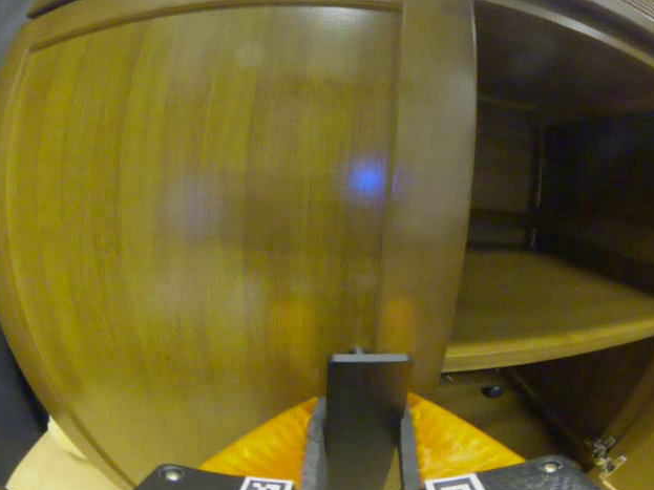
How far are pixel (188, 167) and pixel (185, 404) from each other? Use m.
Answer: 0.152
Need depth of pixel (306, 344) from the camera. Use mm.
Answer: 155
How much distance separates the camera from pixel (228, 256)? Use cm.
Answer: 14.6
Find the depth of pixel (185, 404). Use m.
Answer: 0.168
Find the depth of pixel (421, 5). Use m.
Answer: 0.116
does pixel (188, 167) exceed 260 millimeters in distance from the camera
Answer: nope
